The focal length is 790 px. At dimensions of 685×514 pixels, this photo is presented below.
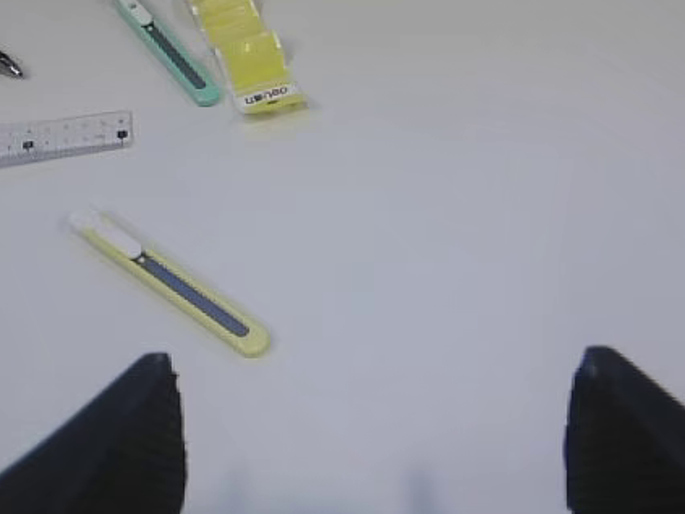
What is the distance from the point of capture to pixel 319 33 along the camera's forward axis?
492mm

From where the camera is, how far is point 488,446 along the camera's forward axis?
1.104 feet

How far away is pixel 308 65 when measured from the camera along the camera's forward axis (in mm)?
477

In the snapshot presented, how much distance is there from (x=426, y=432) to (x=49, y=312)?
189 mm

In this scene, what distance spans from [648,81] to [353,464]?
27.5cm

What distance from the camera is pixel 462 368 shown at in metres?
0.357

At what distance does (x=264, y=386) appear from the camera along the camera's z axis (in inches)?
14.18

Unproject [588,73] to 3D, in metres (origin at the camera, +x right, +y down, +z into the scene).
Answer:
(0.144, -0.107, 0.453)

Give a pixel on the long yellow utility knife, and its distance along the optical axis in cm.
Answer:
[170,282], 38.6 cm

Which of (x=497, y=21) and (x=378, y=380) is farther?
(x=497, y=21)

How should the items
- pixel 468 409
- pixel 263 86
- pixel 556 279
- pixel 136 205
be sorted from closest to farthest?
pixel 468 409 → pixel 556 279 → pixel 136 205 → pixel 263 86

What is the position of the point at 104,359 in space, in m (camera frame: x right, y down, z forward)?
(-0.109, 0.046, 0.375)

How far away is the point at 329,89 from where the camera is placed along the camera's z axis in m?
0.464

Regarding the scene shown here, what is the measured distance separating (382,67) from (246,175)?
111 mm

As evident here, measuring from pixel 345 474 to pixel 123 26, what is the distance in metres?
0.326

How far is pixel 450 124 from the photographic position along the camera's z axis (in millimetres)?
440

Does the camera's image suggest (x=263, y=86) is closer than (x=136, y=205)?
No

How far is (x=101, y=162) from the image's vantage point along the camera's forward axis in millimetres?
445
